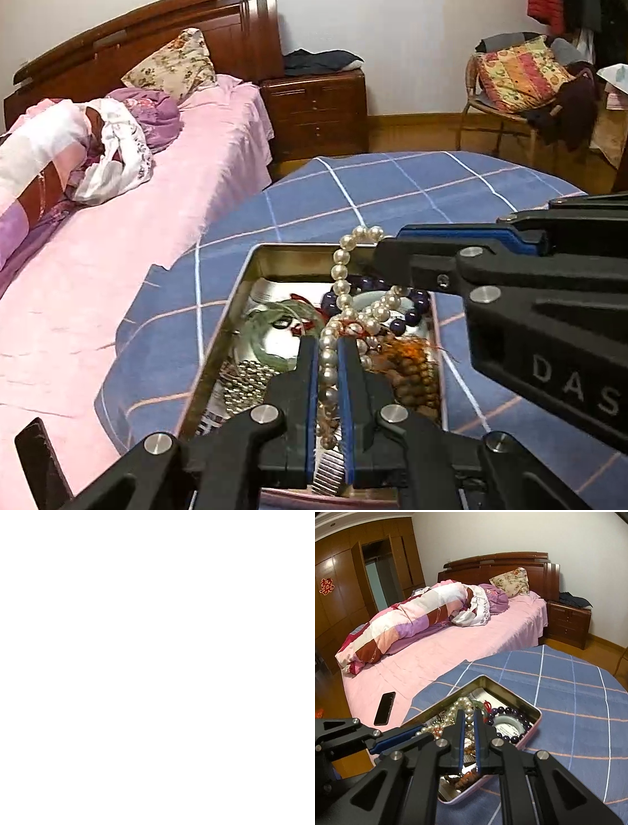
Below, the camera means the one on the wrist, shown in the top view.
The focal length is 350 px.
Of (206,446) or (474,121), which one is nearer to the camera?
(206,446)

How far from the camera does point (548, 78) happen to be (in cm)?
107.3

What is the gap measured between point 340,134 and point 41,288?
155.9 cm

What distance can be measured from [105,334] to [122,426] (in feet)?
0.84

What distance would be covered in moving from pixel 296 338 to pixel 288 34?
1.99 metres

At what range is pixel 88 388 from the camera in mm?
396

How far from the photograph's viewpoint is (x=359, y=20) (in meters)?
1.69

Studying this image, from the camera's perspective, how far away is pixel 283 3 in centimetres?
159.4

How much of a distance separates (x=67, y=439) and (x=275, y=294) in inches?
14.63

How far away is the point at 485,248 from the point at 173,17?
81.47 inches

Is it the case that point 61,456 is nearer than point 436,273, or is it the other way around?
point 436,273

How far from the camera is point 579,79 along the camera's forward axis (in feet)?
3.13

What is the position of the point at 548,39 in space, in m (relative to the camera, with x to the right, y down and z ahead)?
(1.100, -1.030, 1.111)

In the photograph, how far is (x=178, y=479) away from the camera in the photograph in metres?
0.06

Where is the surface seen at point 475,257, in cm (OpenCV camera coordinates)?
(4.5, 0.1, 8.8)

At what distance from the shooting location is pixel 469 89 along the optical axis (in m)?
1.34

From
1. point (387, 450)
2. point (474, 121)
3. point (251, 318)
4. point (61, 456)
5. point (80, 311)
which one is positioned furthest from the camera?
point (474, 121)

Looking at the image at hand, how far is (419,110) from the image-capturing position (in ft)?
6.80

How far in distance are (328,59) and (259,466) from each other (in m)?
1.96

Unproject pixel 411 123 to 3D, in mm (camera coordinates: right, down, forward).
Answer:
(638, -871, 2112)

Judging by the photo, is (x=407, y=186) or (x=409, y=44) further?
(x=409, y=44)

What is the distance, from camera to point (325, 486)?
0.17 metres

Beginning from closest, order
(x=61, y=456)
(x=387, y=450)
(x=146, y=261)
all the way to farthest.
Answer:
(x=387, y=450) < (x=61, y=456) < (x=146, y=261)
